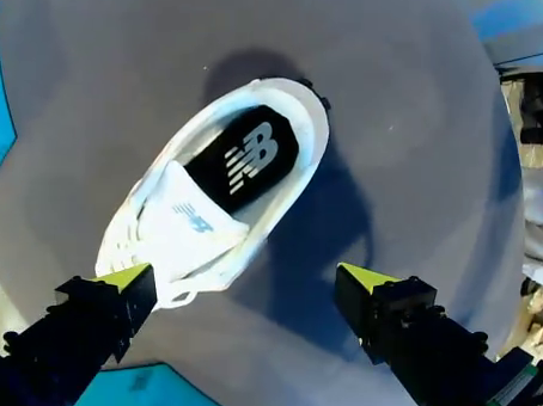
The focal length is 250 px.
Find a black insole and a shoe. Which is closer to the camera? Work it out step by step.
Black insole: pixel (255, 151), depth ≈ 19.6 cm
Shoe: pixel (199, 216), depth ≈ 15.0 cm
Depths: 15.0 < 19.6
Closer: shoe
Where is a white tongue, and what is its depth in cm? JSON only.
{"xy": [170, 232], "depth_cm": 15.9}
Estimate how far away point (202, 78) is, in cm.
23.4
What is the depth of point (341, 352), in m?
0.27
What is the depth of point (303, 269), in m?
0.26
